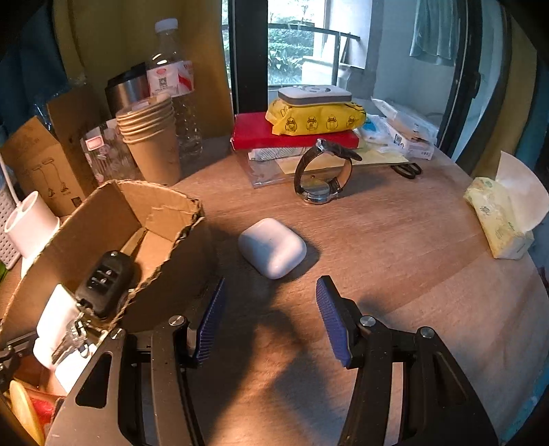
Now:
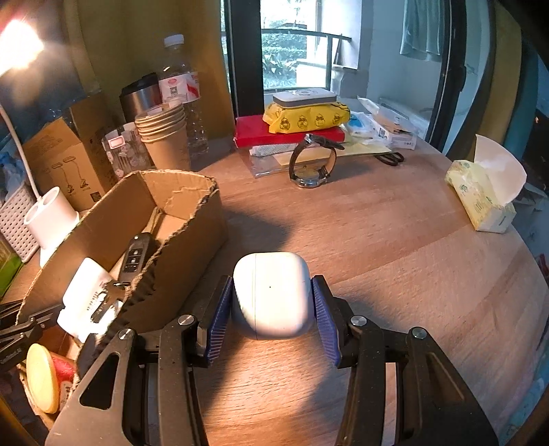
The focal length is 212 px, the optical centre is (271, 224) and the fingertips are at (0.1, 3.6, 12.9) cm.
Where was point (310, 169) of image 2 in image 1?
[318, 180]
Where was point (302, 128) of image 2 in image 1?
[311, 130]
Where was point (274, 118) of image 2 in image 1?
[279, 117]
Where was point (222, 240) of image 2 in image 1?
[211, 271]
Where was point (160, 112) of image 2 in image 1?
[145, 107]
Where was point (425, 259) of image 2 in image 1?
[445, 296]
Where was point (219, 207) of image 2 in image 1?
[205, 237]
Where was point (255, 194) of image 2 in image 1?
[254, 209]
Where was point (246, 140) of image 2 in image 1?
[246, 142]
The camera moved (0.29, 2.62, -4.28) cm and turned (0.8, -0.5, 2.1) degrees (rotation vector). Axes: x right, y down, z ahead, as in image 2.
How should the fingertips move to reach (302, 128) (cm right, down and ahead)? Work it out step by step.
Same point in image 1: (311, 130)
Lens distortion: small
With the camera's turn undone = (311, 130) rotated by (-0.8, 0.5, -2.1) degrees = (309, 132)
Disparity in x = 309 - 302 = 7 px, too small to triangulate
Estimated depth ≈ 30.6 cm
Right of the camera ≈ 4.9 cm
Down from the camera ≈ -15.1 cm
Offset = (right, down, depth) - fingertips = (4.9, -15.1, 30.6) - (0.1, 3.6, 12.9) = (4.8, -18.7, 17.7) cm
Would closing now pinch that exact spot? no
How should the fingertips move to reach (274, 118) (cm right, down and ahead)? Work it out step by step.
Same point in image 1: (279, 117)
Lens distortion: small
With the camera's turn undone = (279, 117) rotated by (-0.8, 0.5, -2.1) degrees = (277, 120)
Disparity in x = 277 - 274 = 3 px, too small to triangulate
Estimated depth ≈ 30.5 cm
Right of the camera ≈ 0.4 cm
Down from the camera ≈ -16.7 cm
Offset = (right, down, depth) - fingertips = (0.4, -16.7, 30.5) - (0.1, 3.6, 12.9) = (0.3, -20.3, 17.6) cm
Would closing now pinch that exact spot? no
